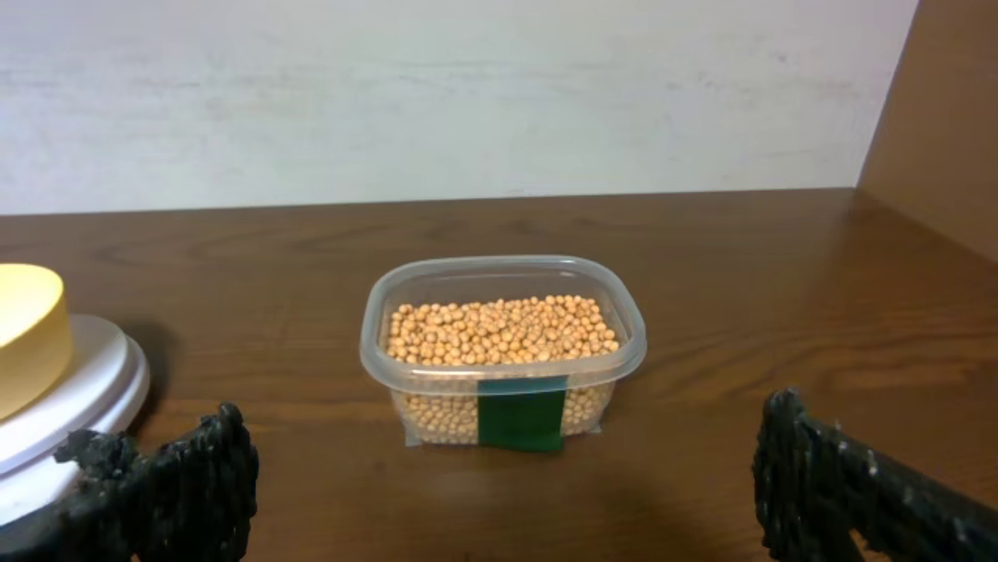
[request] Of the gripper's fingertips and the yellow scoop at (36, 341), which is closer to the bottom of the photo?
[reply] The gripper's fingertips are nearer the bottom of the photo than the yellow scoop at (36, 341).
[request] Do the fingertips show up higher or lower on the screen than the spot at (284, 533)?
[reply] In the image, the fingertips appear higher than the spot at (284, 533).
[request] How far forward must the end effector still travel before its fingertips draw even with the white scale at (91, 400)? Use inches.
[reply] The white scale at (91, 400): 6.1 in.
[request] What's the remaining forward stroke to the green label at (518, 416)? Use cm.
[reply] 15.0 cm forward.
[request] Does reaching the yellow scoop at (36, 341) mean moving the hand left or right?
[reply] Should be left.
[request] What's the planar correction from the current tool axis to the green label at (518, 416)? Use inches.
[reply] Aligning the claw with the green label at (518, 416) in the gripper frame takes 0.5 in to the right and 4.4 in down.
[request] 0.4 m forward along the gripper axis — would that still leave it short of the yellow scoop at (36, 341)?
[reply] No.
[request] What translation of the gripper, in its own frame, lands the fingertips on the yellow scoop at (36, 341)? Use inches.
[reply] The gripper should go 9.6 in to the left, 2.7 in down and 6.1 in forward.
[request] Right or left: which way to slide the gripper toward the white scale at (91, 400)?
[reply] Looks like left.
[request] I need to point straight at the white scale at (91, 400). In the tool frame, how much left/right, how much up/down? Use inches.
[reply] To line the gripper up with the white scale at (91, 400) in its own frame, it should move 9.0 in to the left and 4.3 in down.
